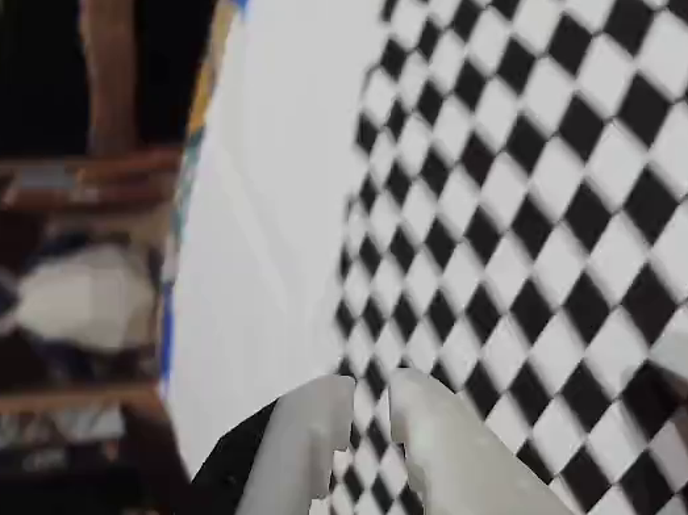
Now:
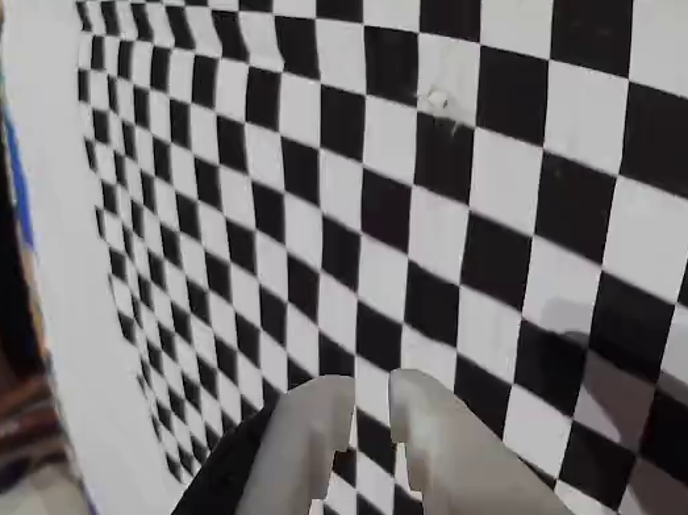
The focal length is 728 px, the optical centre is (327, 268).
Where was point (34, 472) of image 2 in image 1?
[93, 250]
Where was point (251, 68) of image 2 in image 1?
out of view
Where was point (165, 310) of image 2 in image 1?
[450, 141]
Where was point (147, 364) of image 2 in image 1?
[377, 191]
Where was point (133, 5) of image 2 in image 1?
out of view
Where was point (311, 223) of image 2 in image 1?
out of view
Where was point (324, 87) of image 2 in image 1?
out of view
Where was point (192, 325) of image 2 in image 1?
[495, 171]
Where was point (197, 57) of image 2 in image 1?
out of view
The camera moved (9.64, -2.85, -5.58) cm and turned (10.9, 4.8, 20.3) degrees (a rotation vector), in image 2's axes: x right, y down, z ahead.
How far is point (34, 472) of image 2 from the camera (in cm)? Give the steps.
Match in image 1: (93, 250)
Lens distortion: too large to triangulate
Depth ≈ 128.5 cm
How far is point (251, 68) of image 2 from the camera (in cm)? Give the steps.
Match in image 1: out of view, so can't triangulate
Depth ≈ 23.1 cm
